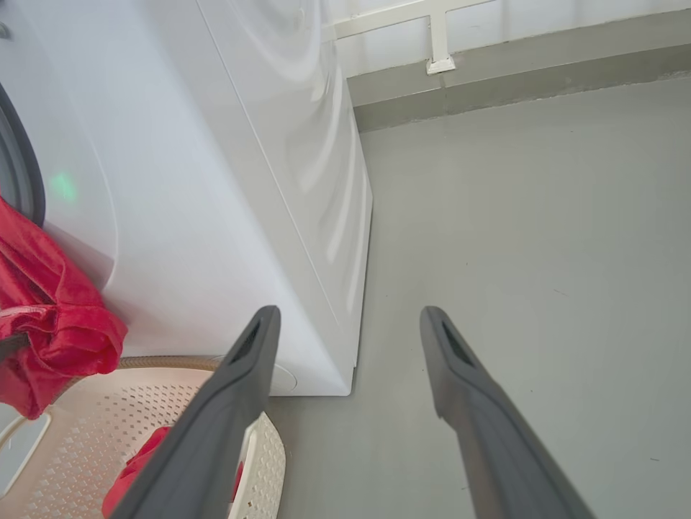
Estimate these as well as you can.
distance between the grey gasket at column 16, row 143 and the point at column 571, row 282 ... 628 mm.
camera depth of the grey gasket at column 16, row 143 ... 243 mm.
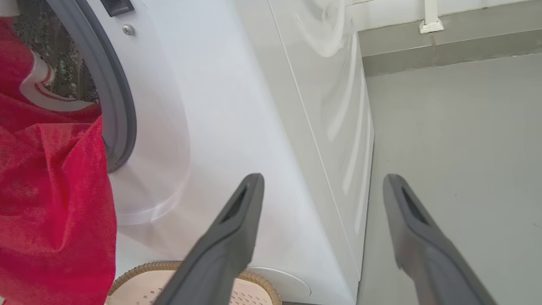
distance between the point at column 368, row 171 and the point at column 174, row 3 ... 511 mm.
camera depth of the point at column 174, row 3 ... 199 mm.
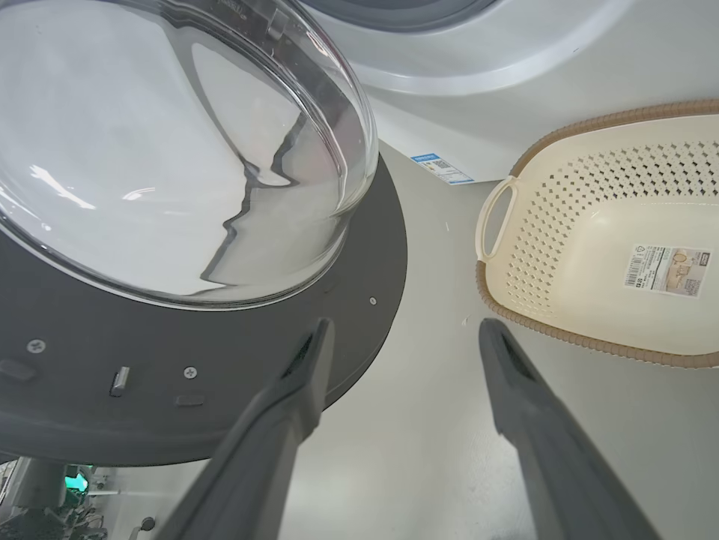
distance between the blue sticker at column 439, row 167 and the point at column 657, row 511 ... 585 mm.
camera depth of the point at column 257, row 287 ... 269 mm.
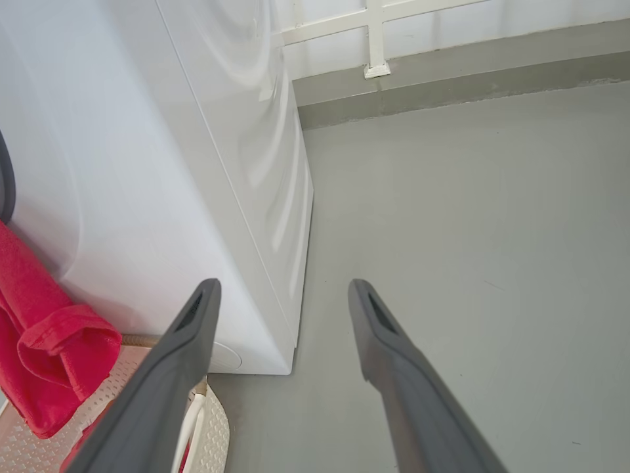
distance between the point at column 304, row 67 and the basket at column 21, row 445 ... 1210 mm.
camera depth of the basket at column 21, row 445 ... 343 mm.
